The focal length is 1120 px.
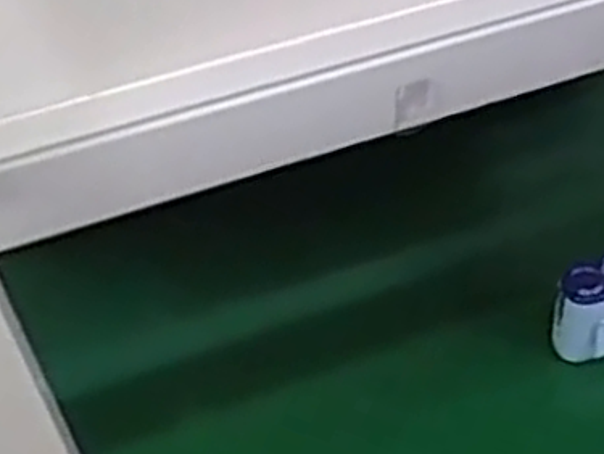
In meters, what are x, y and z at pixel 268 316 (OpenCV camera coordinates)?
(-0.027, 0.074, 0.933)

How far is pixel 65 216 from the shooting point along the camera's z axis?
44.6 cm

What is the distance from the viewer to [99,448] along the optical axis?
0.890m

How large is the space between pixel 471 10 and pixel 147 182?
0.146 m

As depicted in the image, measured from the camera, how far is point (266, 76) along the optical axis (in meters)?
0.433

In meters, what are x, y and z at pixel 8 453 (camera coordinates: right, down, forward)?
(-0.116, 0.091, 0.465)

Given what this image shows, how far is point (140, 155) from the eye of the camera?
44.1 centimetres

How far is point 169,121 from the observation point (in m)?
0.433

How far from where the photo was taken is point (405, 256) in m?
0.965

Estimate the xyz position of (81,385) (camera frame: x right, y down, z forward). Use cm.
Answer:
(-16.9, 12.3, 89.1)

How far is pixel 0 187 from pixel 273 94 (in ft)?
0.348

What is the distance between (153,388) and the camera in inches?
35.63

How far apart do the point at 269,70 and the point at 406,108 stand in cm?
6.6

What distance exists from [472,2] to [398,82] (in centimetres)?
4.4

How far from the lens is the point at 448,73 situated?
458 millimetres

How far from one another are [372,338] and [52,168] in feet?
1.737

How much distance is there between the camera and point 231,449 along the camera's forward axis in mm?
898

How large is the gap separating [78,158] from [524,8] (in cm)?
18.6
